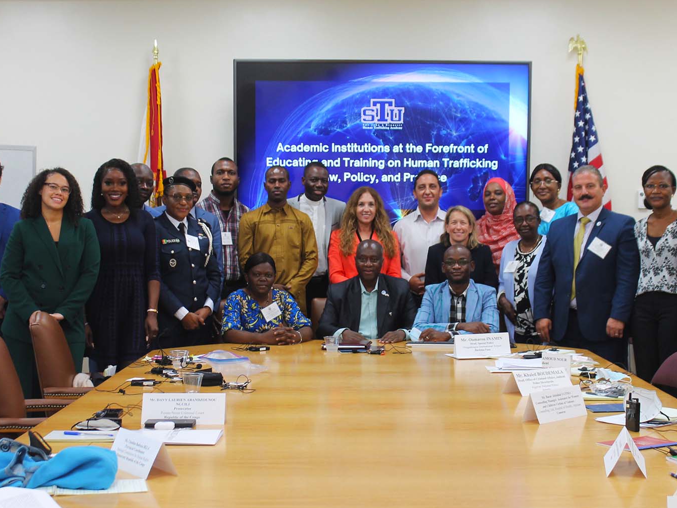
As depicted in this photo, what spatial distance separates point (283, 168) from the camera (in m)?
5.30

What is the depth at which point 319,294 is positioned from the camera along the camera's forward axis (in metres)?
5.63

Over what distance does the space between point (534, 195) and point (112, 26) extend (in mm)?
4128

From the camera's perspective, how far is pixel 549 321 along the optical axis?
4.65 m

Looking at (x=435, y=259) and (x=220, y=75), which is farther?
(x=220, y=75)

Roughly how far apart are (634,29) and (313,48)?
293 cm

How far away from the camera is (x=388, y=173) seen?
6273 millimetres

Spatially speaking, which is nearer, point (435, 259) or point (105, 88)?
point (435, 259)

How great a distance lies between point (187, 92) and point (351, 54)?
154 cm

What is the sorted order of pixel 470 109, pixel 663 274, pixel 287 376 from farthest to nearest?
pixel 470 109 > pixel 663 274 > pixel 287 376

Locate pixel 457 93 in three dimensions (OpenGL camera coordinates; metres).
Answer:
(1.07, 1.43, -6.22)

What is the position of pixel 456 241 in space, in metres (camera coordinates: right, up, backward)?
(0.84, 0.09, -4.97)

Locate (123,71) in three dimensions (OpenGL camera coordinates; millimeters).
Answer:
(-1961, 1668, -6473)

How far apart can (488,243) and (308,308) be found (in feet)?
5.08

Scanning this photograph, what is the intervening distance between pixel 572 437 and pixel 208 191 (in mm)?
4806

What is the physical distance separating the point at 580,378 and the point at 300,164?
368cm

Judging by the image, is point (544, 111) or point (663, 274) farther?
point (544, 111)

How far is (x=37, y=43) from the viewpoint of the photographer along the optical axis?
6519 millimetres

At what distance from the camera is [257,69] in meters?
6.25

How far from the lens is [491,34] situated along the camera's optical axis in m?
6.33

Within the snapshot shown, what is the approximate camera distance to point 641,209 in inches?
247

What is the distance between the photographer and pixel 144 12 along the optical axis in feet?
21.1

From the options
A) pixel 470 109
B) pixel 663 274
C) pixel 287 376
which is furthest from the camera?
pixel 470 109
